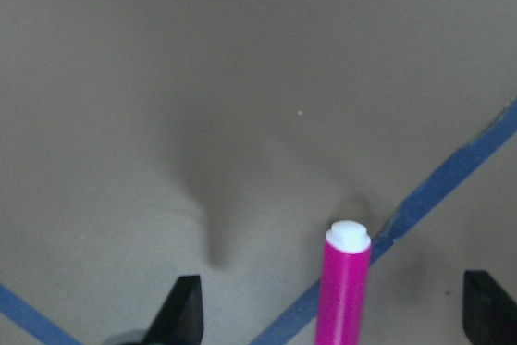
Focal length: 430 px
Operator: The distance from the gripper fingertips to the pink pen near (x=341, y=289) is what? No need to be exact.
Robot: 2cm.
